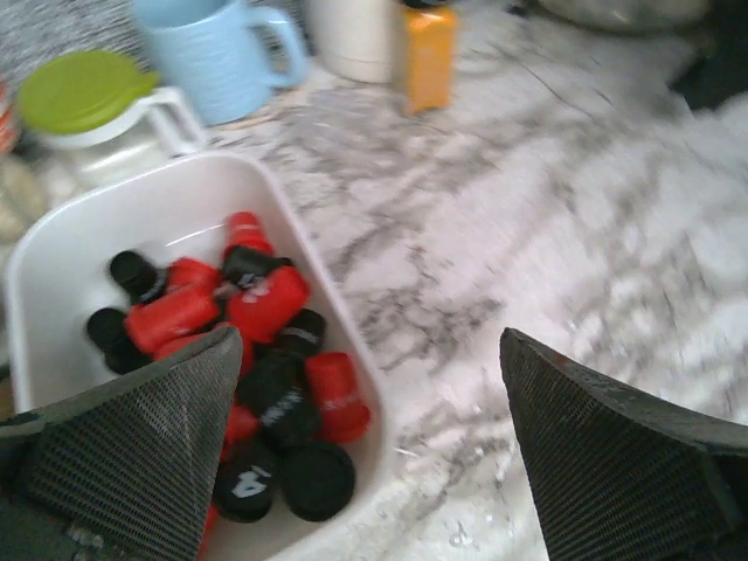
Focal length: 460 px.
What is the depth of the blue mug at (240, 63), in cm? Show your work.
Physical span ≈ 11.8 cm
Edges: (154, 63), (306, 63)
Apparent span = 306 - 154 = 152 px
Distance = focal length × physical span / apparent span = 460 × 11.8 / 152 = 35.7 cm
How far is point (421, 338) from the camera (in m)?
0.297
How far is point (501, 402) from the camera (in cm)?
27.3
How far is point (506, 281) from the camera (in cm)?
31.5
